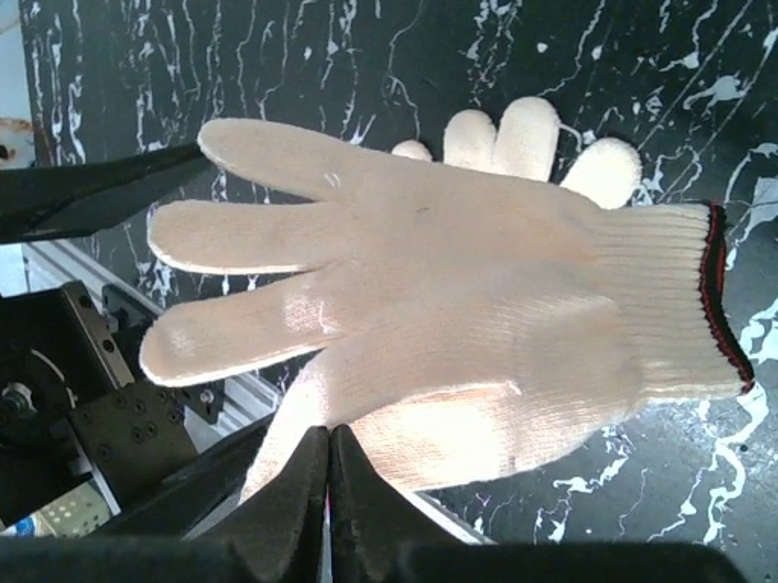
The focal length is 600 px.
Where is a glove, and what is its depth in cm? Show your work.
Location: (490, 319)
Edge pixels: (186, 305), (734, 339)
Size in pixels = sqrt((734 - 186)^2 + (339 - 305)^2) = 549 px
True size: about 17.2 cm
Distance from the camera = focal length * true size / size in pixels = 600 * 17.2 / 549 = 18.8 cm
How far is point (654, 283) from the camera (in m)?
0.195
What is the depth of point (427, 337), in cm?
17.3
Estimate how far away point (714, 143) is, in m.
0.248
